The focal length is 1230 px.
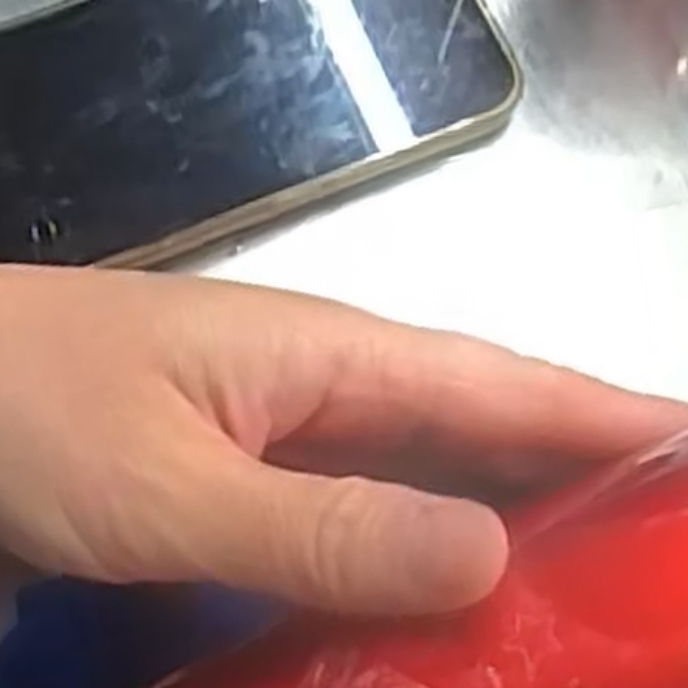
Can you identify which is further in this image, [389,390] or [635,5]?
[635,5]

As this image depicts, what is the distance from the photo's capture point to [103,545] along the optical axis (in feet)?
0.668

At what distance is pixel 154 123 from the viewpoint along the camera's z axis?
1.072ft

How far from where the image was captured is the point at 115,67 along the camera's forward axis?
1.087 ft

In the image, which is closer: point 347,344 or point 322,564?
point 322,564

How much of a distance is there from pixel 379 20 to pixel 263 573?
0.189 m

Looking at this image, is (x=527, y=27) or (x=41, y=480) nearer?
(x=41, y=480)

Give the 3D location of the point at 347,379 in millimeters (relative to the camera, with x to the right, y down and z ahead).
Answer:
(1, 6, 221)

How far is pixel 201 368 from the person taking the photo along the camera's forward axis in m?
0.211

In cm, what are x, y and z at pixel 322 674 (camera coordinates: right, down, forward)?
(-0.4, 5.3, 19.6)

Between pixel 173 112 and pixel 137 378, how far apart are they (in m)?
0.139

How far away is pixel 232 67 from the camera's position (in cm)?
33.6

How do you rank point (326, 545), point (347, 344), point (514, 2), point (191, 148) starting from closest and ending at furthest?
point (326, 545), point (347, 344), point (191, 148), point (514, 2)

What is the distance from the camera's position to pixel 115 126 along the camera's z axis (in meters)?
0.324

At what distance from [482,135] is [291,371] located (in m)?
0.143

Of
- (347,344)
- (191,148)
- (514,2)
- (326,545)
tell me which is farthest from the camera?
(514,2)

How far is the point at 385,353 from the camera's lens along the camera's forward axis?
22.3cm

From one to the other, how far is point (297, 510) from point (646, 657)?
58 millimetres

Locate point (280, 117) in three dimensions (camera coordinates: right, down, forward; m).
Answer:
(-0.017, -0.061, 0.332)

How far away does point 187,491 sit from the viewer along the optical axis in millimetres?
201

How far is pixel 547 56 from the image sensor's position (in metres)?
0.357

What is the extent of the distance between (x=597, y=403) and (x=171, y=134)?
0.483ft

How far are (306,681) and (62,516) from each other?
1.93 inches
